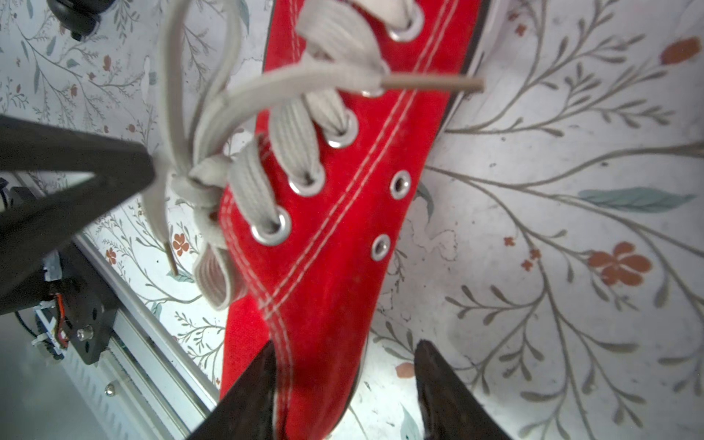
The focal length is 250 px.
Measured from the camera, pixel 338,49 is 6.5 centimeters away.
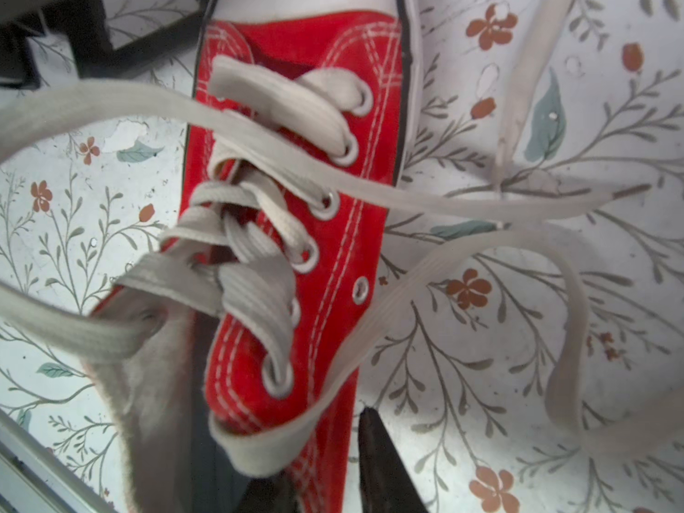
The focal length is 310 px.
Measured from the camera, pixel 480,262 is 12.5 centimeters away.
